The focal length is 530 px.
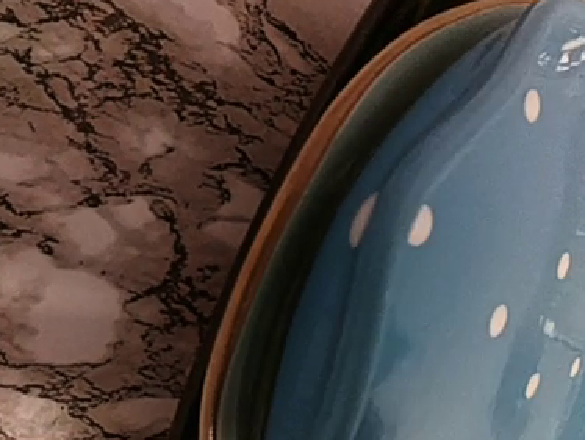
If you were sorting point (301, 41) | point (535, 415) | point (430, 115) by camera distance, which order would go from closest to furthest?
point (430, 115) < point (301, 41) < point (535, 415)

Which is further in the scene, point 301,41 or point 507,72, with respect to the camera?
point 301,41

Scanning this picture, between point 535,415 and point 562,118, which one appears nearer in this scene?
point 562,118

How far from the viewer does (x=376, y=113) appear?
3.34 inches

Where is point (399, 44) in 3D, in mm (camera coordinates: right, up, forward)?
(18, 31, 88)

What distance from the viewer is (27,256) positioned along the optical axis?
0.309 ft

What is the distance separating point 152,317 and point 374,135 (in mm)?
62

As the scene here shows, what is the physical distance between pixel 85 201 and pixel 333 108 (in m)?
0.051

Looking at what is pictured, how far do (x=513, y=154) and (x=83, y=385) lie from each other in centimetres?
10.4

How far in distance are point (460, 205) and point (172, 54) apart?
64 mm

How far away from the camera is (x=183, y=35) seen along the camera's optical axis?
103mm

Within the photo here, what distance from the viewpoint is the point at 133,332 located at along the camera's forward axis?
4.33 inches

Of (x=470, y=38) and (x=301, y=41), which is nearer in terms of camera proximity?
(x=470, y=38)

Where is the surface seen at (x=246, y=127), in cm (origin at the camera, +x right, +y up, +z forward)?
(-1.0, 2.0, 11.5)

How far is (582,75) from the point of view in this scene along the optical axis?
0.357ft

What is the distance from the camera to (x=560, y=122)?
0.112 meters

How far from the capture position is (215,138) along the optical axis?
11.2cm

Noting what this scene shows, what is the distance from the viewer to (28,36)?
0.087 m

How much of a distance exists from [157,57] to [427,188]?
0.200 feet

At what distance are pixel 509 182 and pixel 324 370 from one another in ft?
0.202

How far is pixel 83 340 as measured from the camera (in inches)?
4.08

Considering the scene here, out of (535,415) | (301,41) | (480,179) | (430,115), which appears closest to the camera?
(430,115)

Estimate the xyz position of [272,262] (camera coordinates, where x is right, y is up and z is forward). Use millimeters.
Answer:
(-3, -6, 79)
